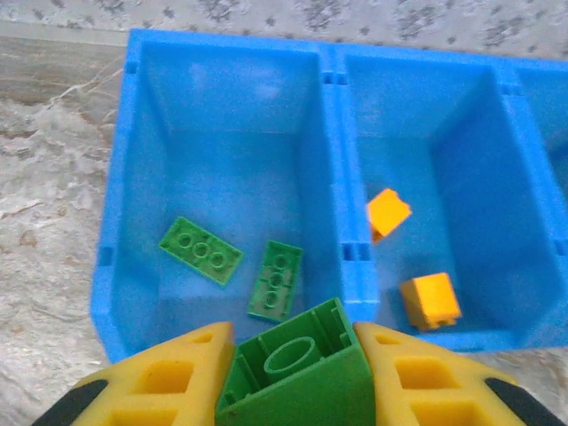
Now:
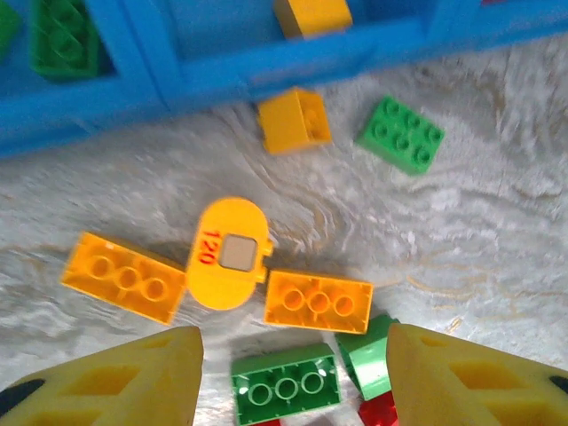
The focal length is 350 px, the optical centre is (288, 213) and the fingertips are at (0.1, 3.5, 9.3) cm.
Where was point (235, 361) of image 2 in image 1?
out of view
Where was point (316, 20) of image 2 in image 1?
[439, 314]
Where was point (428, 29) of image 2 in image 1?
[518, 340]
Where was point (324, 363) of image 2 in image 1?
out of view
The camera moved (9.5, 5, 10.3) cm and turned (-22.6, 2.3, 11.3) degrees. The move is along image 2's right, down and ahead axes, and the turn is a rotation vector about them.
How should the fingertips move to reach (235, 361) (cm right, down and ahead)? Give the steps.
Same point in image 1: out of view, so can't triangulate
Estimated depth ≈ 22.2 cm
Right of the camera = (x − centre x) × depth ÷ focal length = (235 − 288) × 22.2 ÷ 350 = -3.4 cm
Down from the camera = (y − centre y) × depth ÷ focal length = (361 − 213) × 22.2 ÷ 350 = 9.4 cm
From the fingertips = (right, down, depth) − fingertips = (-3.4, 9.4, 22.2) − (0.1, 3.5, 9.3) = (-3.5, 5.9, 12.9) cm
Between the fingers? no
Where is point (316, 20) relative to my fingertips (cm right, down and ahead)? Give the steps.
Same point in image 1: (439, 314)
Lens distortion: small
Without the rotation = (439, 314) rotated by (22.6, -2.3, -11.3) degrees = (423, 144)
Parallax in y = 144 − 20 = 124 px
Pixels from centre = 144 − 213 = -69 px
Depth = (focal length × move down − pixels from centre × move ahead) ÷ parallax = (350 × 5 − (-69) × 10.3) ÷ 124 = (1750 − (-710.7)) ÷ 124 = 2460.7 ÷ 124 = 19.8 cm
Right of the camera = (x − centre x) × depth ÷ focal length = (316 − 288) × 19.8 ÷ 350 = 1.6 cm
Down from the camera = (y − centre y) × depth ÷ focal length = (20 − 213) × 19.8 ÷ 350 = -10.9 cm
From the fingertips = (right, down, depth) − fingertips = (1.6, -10.9, 19.8) − (0.1, 3.5, 9.3) = (1.5, -14.4, 10.5) cm
Between the fingers? no
